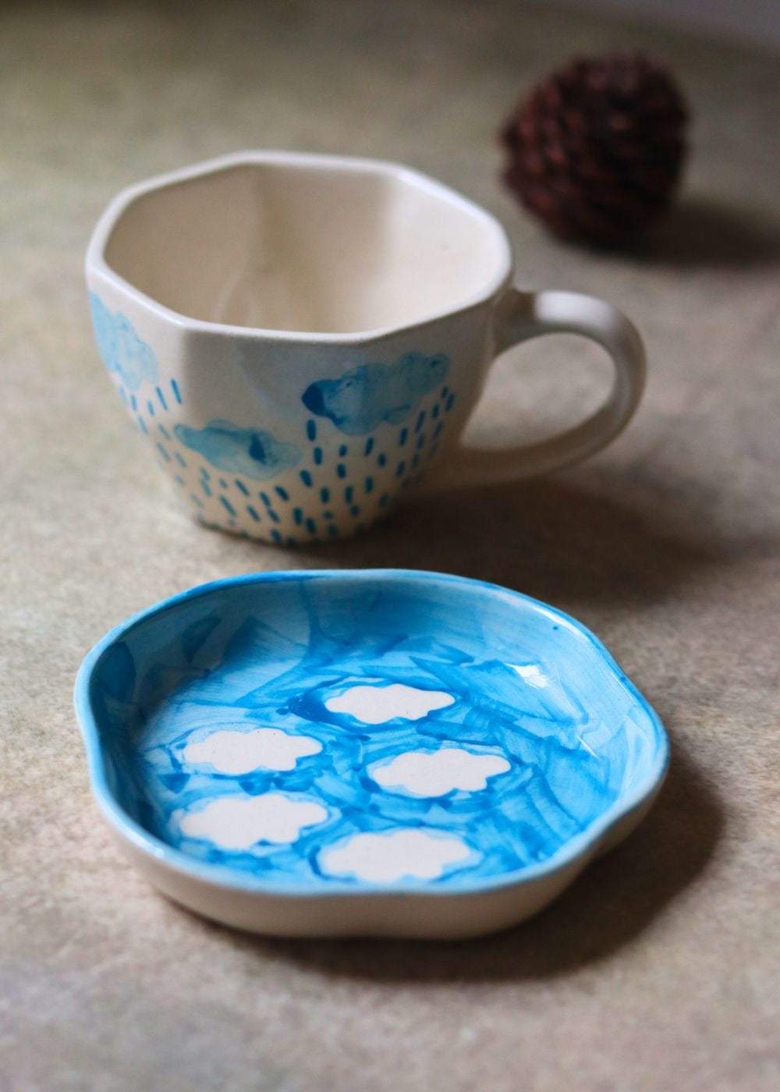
### What distance is the ceramic mug near (322,335) from the camera at?
45.0 cm.

### Quick one: the handmade pottery near (364,749) or the dried pine cone near (597,145), which is farther out from the camera?
The dried pine cone.

### From where this photo was taken, how far away is the spot at pixel (251,205)?
54.0 cm.

